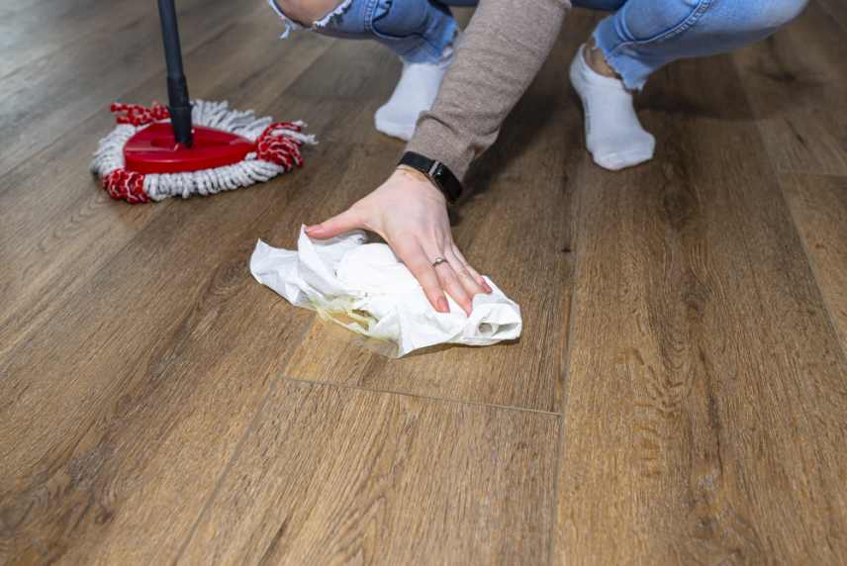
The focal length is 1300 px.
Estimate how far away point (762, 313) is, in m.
1.069
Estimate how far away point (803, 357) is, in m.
1.017
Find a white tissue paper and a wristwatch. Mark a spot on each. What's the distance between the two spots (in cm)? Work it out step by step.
White tissue paper: pixel (379, 294), depth ≈ 103.2 cm
Wristwatch: pixel (434, 174), depth ≈ 106.9 cm
Difference in the image plane ≈ 10.8 cm
Depth difference = 106.9 - 103.2 = 3.7 cm
Straight-line distance = √(difference in the image plane² + depth difference²) = √(10.8² + 3.7²) = 11.4 cm
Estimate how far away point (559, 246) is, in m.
1.161
